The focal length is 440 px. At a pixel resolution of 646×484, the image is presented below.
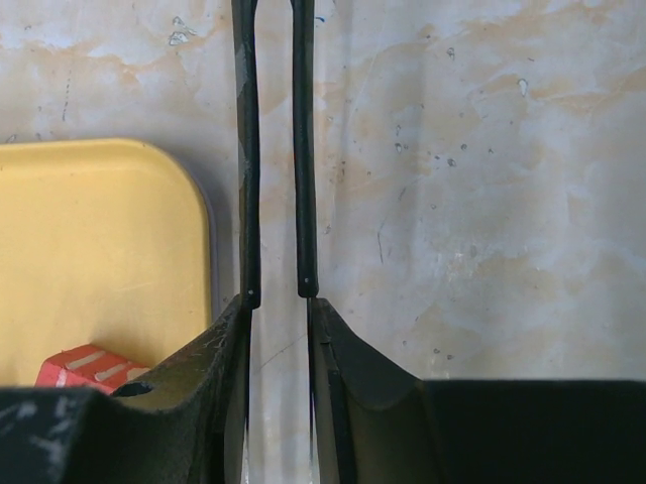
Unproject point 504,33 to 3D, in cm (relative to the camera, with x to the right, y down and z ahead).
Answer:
(6.9, -8.0, 17.2)

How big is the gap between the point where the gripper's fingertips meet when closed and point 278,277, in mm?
29

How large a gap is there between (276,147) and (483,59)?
3.44 inches

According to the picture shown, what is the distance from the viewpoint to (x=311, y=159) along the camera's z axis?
0.550 ft

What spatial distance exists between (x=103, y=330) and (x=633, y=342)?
0.673 ft

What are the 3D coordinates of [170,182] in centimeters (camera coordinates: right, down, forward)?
(-5.9, -2.3, 16.6)

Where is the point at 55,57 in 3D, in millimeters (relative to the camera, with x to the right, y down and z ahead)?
(-115, -79, 180)

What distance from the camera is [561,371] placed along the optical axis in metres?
0.171

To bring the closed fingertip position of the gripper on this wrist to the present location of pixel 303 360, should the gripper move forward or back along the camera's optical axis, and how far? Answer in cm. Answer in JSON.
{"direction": "forward", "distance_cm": 2.7}

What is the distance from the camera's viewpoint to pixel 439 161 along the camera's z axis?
0.173 metres

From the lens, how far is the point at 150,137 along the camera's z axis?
17.8 cm

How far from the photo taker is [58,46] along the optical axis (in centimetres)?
17.9

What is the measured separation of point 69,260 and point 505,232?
0.173m

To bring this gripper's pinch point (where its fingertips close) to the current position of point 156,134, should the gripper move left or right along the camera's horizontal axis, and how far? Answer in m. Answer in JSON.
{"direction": "left", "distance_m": 0.056}

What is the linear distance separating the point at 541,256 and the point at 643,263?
3.7cm

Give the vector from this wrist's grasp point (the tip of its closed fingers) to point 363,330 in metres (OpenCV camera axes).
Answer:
(0.029, 0.014, 0.026)

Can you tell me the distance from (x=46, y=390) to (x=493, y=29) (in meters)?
0.189

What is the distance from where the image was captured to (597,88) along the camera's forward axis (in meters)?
0.171

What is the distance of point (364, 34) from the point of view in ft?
0.571

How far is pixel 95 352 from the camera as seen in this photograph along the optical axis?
0.530 ft

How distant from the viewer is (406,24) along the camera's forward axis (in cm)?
17.3
